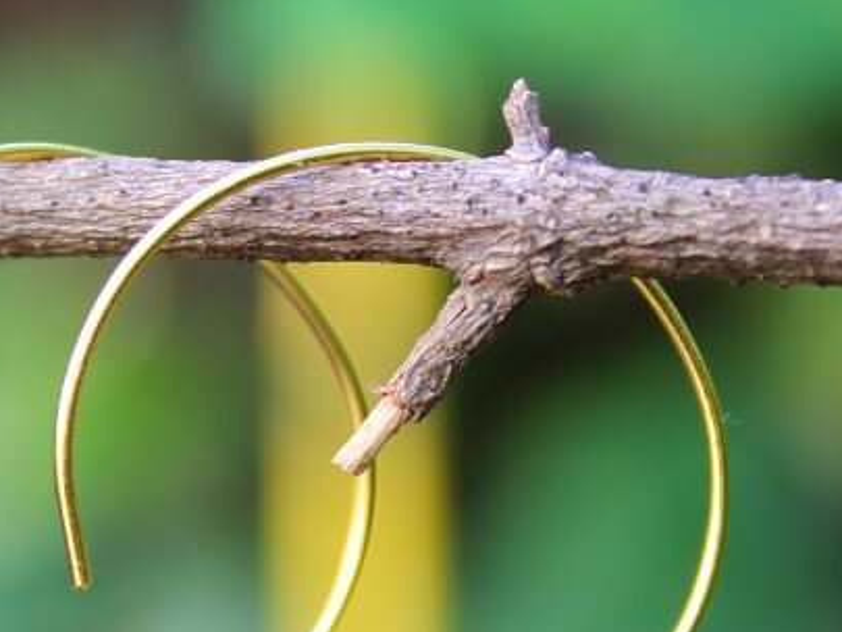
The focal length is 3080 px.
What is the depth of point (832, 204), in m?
0.156
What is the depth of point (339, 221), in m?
0.161
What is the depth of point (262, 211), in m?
0.161
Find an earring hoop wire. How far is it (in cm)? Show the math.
Position in the image: (362, 154)
Opposite edges: (107, 285), (724, 535)
Size in the image = sqrt((724 - 107)**2 + (535 - 285)**2) = 666 px
Real size ~ 3.5 cm
Depth = focal length * real size / size in the image = 3080 * 3.5 / 666 = 16.2 cm
